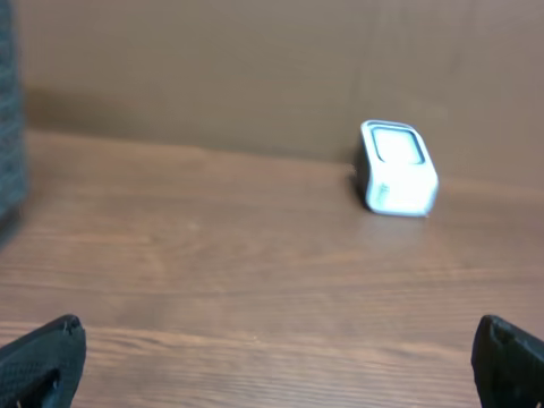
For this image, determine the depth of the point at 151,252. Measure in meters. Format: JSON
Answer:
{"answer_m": 0.373}
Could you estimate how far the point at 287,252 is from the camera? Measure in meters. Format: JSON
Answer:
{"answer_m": 0.402}
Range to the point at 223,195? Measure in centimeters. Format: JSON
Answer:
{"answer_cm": 48.9}
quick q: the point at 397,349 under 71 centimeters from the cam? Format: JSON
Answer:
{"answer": true}
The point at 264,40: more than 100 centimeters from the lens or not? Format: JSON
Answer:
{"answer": false}
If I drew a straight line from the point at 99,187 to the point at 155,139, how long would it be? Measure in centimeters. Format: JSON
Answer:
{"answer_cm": 18.6}
